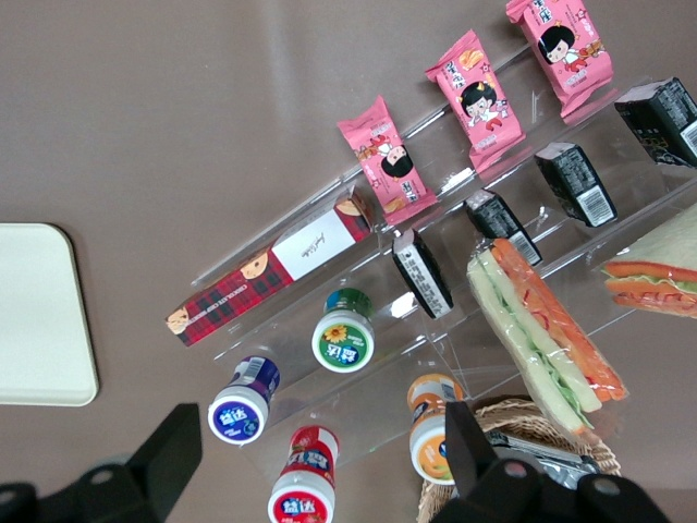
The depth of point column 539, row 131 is 468 mm.
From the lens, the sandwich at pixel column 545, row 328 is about 312 mm away.
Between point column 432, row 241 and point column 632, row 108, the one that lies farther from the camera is point column 432, row 241.
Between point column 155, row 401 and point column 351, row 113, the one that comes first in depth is point column 351, row 113.
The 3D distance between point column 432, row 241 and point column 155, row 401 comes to 455 mm.
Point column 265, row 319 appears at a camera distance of 528 mm.
